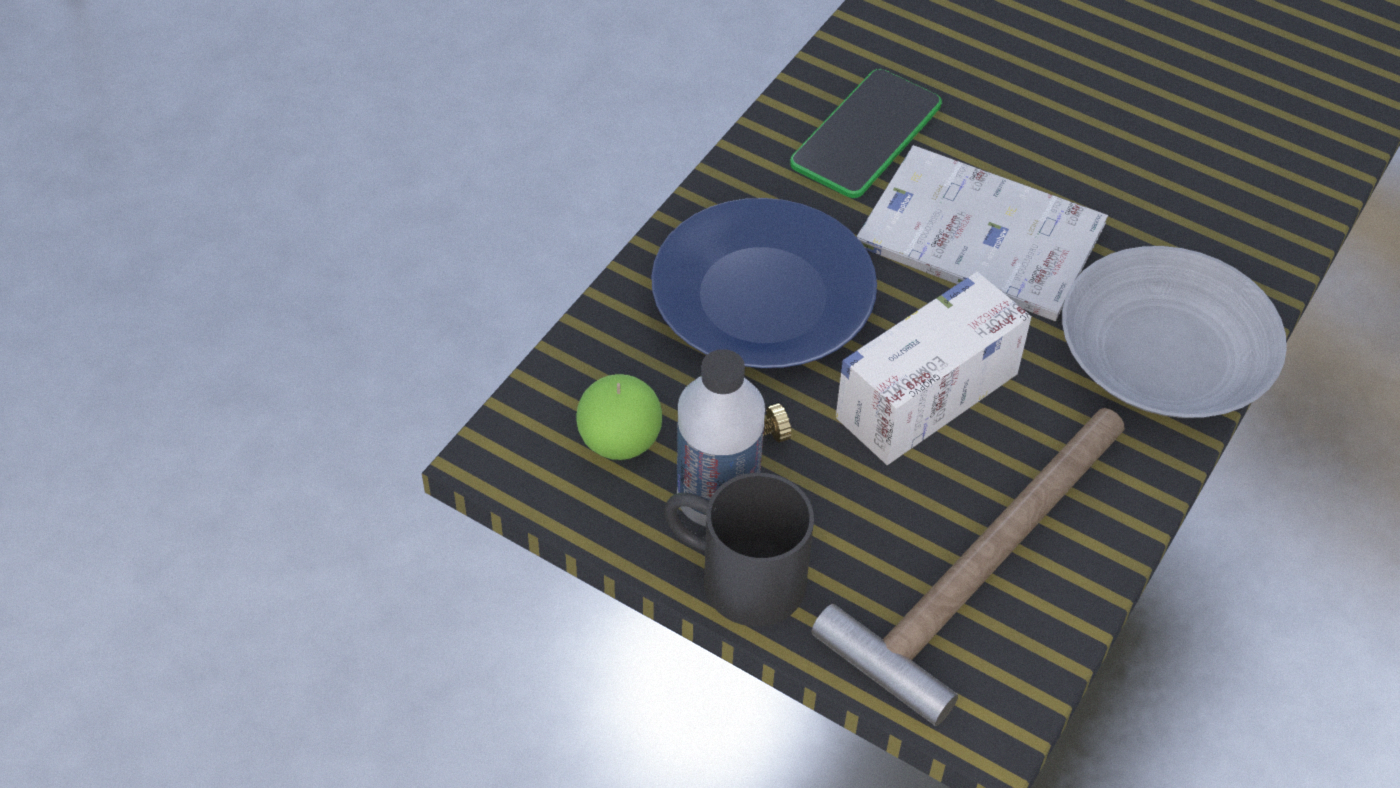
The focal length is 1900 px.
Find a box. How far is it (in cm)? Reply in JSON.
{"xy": [931, 367], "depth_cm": 142.7}
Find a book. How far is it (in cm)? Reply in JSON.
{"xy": [982, 230], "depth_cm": 160.0}
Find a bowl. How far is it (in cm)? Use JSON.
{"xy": [1174, 331], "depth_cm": 154.4}
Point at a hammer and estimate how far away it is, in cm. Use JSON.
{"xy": [961, 581], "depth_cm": 136.8}
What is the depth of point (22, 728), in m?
2.220
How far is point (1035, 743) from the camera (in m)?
1.318
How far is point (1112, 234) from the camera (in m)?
1.614
